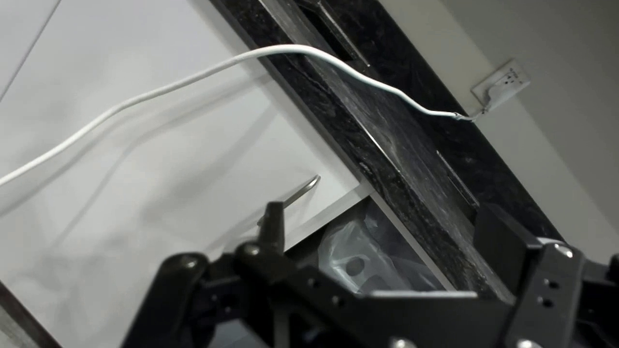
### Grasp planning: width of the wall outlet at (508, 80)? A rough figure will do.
Something like 8 centimeters.

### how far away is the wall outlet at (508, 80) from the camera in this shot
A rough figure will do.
Maybe 91 centimeters.

